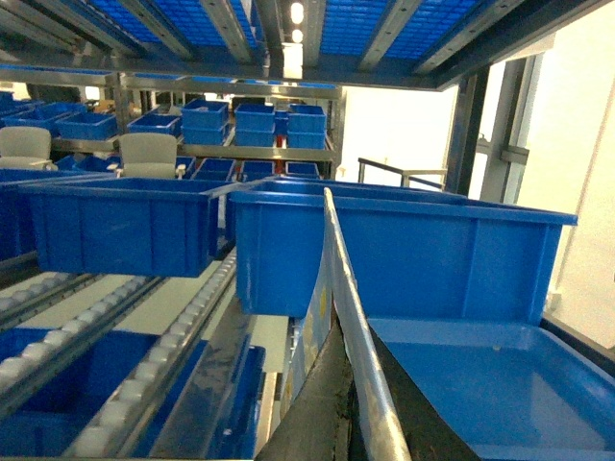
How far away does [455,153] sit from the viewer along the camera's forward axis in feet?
3.238

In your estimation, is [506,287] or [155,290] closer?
[506,287]

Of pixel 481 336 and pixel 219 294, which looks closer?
pixel 481 336

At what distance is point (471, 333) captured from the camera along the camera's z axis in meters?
0.514

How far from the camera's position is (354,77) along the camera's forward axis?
1020 millimetres

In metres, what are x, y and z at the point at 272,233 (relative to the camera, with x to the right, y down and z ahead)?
(-0.055, -0.007, 0.499)

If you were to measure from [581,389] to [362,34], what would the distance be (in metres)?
0.779

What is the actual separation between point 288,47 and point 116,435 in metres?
0.878

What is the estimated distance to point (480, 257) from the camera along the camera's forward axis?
0.521m

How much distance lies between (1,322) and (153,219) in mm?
277

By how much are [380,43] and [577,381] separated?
0.705 meters

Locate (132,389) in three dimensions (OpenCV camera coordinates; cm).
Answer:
(-18.7, 15.3, 39.0)

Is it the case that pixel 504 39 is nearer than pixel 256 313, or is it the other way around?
pixel 256 313

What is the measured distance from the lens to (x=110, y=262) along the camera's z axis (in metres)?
0.741

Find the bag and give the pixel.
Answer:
[332,250]

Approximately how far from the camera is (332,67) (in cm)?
100.1

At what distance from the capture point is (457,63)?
0.907m

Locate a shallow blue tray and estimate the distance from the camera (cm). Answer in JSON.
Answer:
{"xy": [500, 384], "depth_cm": 42.9}

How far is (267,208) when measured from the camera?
0.489m
